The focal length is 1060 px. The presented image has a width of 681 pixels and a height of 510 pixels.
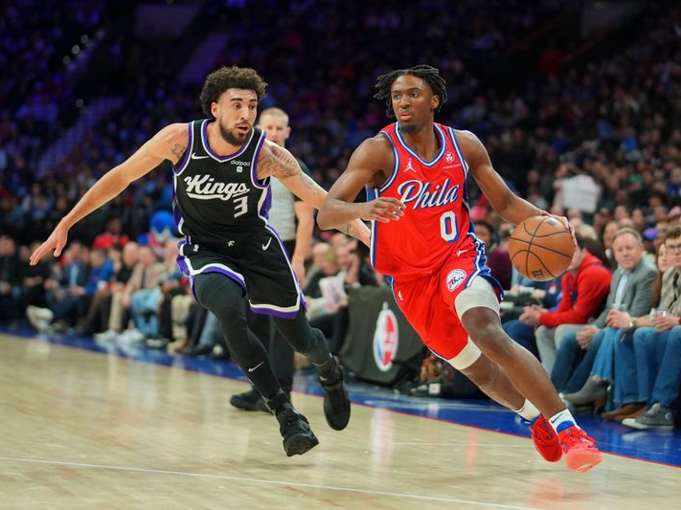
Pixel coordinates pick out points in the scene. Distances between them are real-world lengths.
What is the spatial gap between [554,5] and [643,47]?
4.82 metres

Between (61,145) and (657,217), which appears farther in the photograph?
(61,145)

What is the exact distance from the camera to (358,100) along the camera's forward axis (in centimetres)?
2191

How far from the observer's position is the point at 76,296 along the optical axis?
16494 millimetres

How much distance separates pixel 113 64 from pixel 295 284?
22374 millimetres

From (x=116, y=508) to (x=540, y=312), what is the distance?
483cm

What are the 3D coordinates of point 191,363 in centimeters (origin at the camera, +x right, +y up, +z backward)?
(-164, -119, -1158)

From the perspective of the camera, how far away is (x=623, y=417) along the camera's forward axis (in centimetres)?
746

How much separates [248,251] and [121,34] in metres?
23.3

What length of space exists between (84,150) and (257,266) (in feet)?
62.2

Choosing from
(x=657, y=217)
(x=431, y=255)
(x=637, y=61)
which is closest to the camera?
(x=431, y=255)

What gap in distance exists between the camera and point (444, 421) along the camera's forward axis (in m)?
7.14

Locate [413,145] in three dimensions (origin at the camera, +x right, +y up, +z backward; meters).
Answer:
(0.36, 0.54, -5.20)

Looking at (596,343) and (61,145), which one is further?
(61,145)

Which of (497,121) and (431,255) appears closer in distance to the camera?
(431,255)

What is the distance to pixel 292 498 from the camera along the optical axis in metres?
4.30

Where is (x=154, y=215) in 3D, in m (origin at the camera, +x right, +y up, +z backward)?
(-3.09, 0.65, -17.54)

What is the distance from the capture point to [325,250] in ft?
37.1

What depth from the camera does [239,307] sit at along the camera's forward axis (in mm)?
5347

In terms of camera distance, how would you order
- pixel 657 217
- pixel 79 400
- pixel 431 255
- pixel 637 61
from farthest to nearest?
pixel 637 61
pixel 657 217
pixel 79 400
pixel 431 255

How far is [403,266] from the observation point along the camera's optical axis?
5172 mm

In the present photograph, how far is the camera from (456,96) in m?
21.2

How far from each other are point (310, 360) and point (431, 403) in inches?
103
